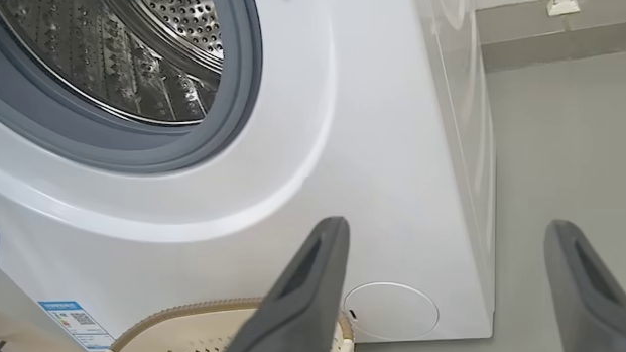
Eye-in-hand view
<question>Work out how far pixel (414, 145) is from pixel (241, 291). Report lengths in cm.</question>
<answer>28.7 centimetres</answer>
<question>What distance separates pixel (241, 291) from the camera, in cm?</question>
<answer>58.2 centimetres</answer>
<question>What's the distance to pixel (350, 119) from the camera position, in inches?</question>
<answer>15.6 inches</answer>
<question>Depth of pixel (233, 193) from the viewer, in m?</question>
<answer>0.512 metres</answer>
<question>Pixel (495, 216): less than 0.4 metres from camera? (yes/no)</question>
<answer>no</answer>
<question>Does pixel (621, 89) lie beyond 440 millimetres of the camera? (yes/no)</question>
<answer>yes</answer>
